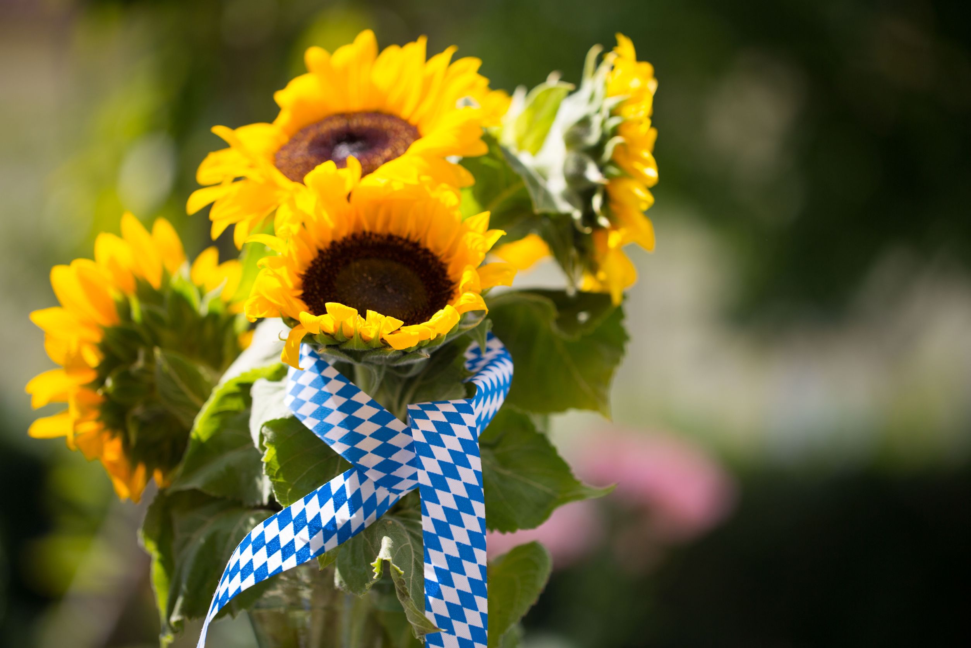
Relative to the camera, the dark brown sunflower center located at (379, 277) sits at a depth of 46.1 cm.
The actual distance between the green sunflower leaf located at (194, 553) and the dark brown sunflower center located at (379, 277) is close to 14.5 cm.
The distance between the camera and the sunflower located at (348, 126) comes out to 49.9 cm.
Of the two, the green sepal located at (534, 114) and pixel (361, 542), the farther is the green sepal located at (534, 114).
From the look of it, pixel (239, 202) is 46.6 cm from the camera.
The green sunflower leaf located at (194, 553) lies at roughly 49.2 cm from the camera.
